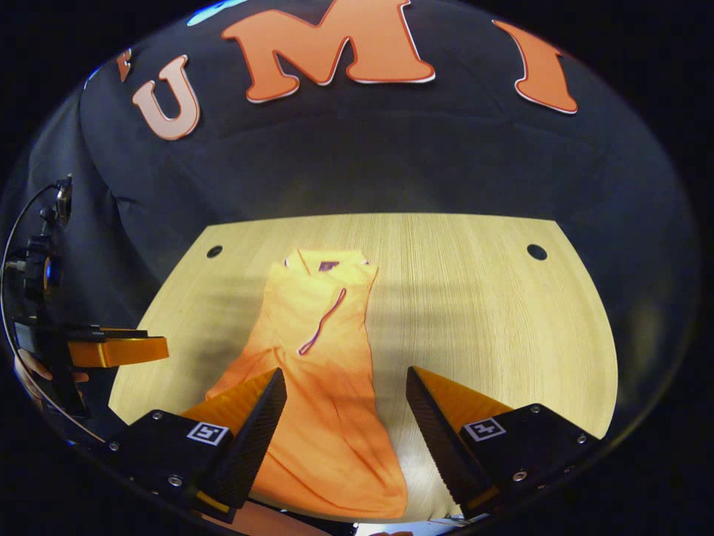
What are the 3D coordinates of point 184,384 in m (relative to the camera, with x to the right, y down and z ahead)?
(-0.327, 0.253, 0.316)

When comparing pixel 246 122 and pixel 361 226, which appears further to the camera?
pixel 361 226

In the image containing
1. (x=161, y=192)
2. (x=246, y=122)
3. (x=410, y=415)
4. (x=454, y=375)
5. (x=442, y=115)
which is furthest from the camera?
(x=161, y=192)

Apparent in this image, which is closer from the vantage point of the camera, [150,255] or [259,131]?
[259,131]

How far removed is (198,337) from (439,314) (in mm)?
474

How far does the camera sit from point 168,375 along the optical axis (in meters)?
0.329

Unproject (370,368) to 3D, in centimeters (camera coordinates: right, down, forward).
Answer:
(2.3, 16.8, 32.7)

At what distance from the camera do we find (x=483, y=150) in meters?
0.389

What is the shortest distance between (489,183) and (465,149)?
11.5 centimetres

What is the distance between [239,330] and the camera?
40.3cm

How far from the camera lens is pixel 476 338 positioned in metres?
0.335

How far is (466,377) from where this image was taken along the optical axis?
0.289m

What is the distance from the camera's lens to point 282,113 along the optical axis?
0.377m

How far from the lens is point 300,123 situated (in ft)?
1.309

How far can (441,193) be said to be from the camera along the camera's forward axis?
521 mm

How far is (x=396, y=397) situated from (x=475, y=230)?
0.457m

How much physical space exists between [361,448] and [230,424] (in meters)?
0.261

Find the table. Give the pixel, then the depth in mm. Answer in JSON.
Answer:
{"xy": [494, 312], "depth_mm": 363}
